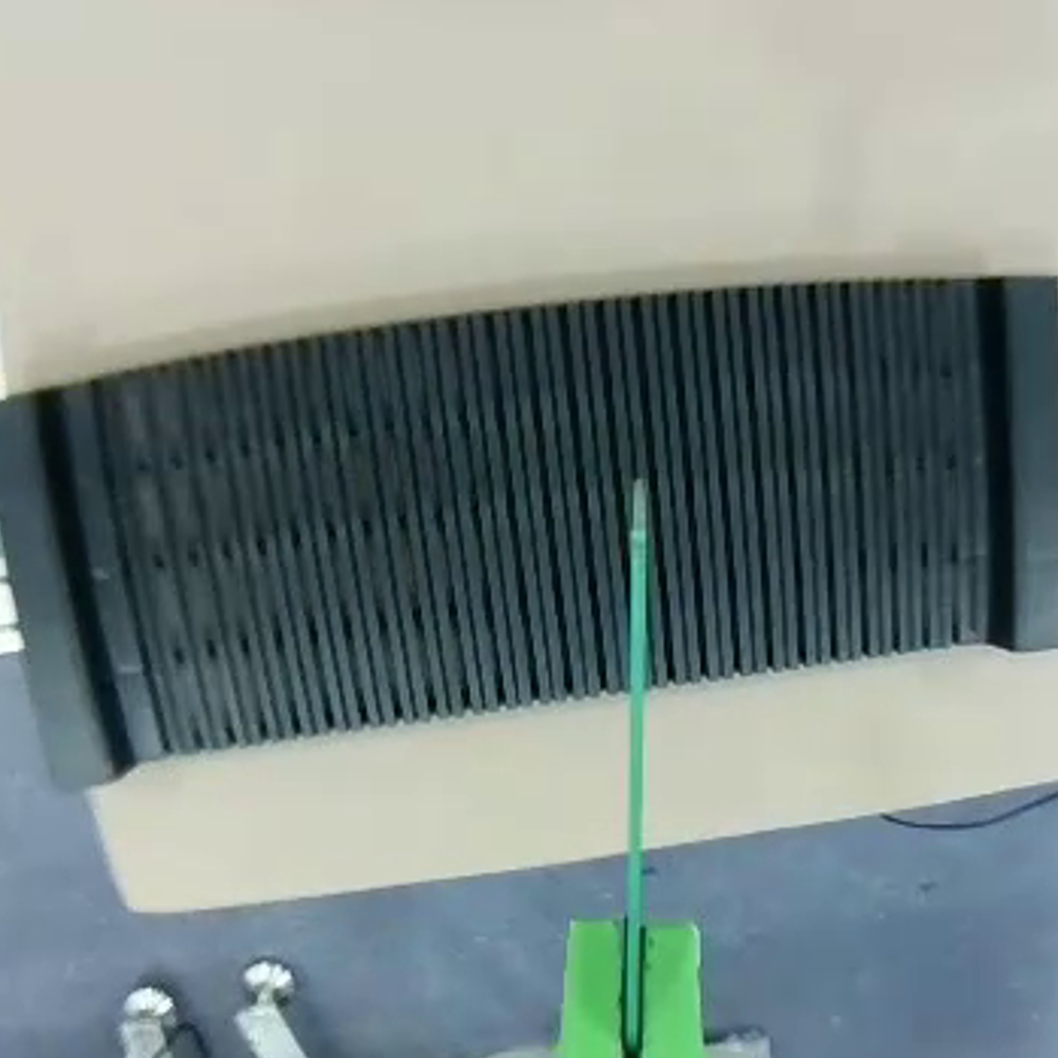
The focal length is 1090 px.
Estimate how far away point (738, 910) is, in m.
1.59
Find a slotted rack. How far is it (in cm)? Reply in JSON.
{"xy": [313, 544], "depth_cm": 46.0}
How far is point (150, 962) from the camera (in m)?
1.49
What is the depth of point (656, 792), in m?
0.54
